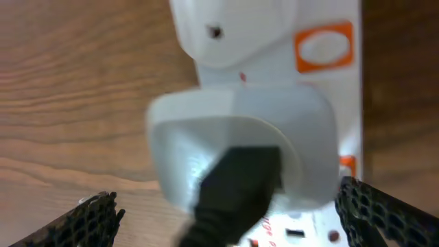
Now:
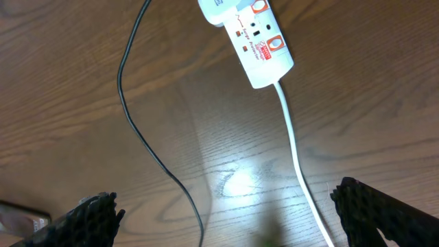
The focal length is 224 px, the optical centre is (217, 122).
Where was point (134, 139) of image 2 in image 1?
hidden
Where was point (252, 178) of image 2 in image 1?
out of view
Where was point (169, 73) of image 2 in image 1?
[109, 174]
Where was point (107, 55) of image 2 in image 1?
[13, 98]
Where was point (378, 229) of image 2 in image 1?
on the gripper
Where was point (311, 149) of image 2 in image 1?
out of view
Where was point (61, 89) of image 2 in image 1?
out of view
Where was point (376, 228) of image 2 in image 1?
on the gripper
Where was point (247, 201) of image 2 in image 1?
out of view
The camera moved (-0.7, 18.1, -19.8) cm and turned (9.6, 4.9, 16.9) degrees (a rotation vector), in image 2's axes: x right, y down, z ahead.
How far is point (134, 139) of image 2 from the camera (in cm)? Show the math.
In image 1: hidden, so can't triangulate
Estimated depth ~ 40.9 cm
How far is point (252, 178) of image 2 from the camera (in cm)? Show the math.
In image 1: out of view, so can't triangulate
Estimated depth ~ 38.4 cm
